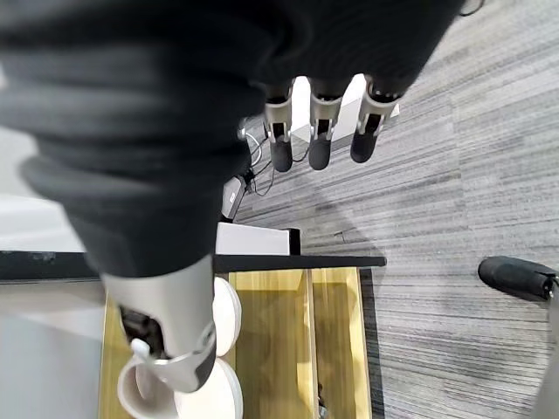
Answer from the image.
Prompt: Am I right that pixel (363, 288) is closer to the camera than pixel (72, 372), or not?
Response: No.

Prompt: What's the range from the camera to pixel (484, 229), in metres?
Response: 0.551

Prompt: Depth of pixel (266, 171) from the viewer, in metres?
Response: 1.024

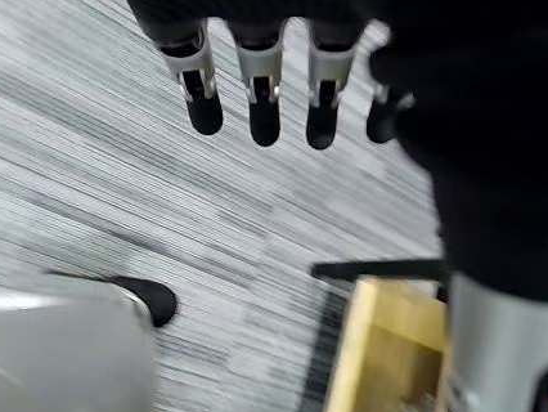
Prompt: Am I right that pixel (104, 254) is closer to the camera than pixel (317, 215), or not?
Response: Yes.

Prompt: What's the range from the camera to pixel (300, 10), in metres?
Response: 0.083

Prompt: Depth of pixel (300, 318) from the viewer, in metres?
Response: 0.667

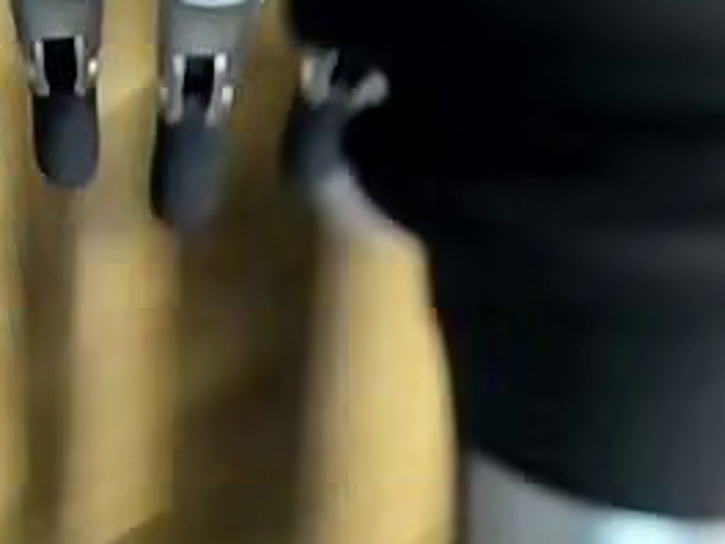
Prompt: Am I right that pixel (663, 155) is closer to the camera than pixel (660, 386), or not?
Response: Yes.

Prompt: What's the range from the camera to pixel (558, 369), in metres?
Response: 0.137

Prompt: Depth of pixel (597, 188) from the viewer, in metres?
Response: 0.114

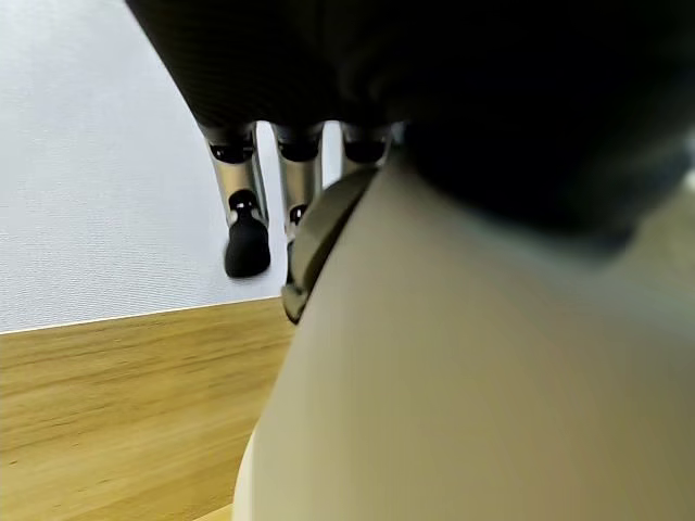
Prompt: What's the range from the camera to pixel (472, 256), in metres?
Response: 0.059

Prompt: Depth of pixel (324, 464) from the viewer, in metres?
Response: 0.062

